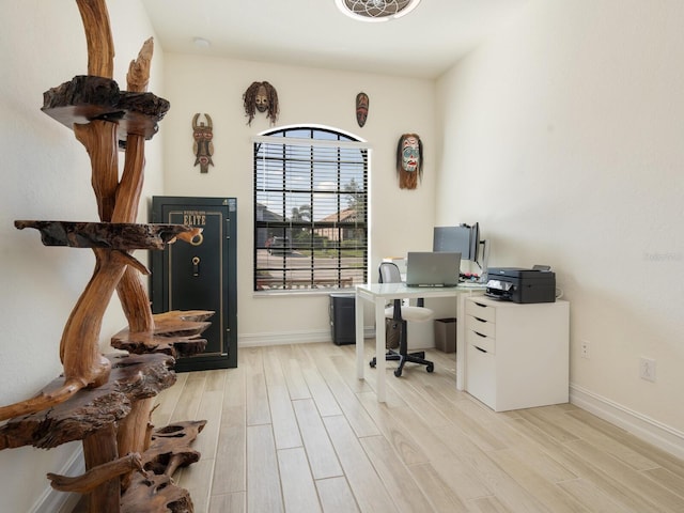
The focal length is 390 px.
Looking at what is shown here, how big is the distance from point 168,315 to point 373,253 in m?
2.88

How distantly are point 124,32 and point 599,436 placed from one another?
398 centimetres

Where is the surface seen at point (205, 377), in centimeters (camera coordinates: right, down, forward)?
(-116, 104, 333)

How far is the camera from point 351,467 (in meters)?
1.96

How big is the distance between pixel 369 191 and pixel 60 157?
11.2 ft

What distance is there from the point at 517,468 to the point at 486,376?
0.82 metres

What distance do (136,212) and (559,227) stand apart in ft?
9.12

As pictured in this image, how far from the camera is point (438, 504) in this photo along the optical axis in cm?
167

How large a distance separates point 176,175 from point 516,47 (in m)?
3.46

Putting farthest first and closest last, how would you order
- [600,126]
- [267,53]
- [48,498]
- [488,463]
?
1. [267,53]
2. [600,126]
3. [488,463]
4. [48,498]

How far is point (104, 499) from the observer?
135 centimetres

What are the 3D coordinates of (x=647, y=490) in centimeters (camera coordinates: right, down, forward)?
(138, 106, 177)

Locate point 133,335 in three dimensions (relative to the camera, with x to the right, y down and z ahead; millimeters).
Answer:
(-955, 359, 1782)

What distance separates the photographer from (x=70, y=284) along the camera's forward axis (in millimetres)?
1841

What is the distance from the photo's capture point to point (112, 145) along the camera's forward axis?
1.49m

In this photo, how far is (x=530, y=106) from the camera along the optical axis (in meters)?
3.21

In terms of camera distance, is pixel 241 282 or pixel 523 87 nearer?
pixel 523 87

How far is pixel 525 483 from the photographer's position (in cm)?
181

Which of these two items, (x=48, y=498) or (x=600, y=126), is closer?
(x=48, y=498)

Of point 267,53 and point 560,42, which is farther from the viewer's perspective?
point 267,53

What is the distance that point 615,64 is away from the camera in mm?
2473

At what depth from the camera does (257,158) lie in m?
4.43

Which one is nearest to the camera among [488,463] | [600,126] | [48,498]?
[48,498]
